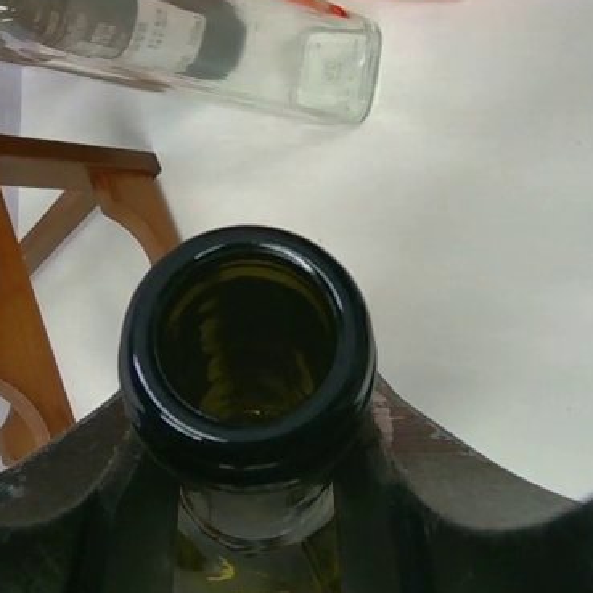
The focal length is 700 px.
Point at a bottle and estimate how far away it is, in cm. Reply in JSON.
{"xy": [245, 343], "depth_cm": 12.3}
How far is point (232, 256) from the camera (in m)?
0.11
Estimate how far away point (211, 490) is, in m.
0.10
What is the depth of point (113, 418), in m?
0.10
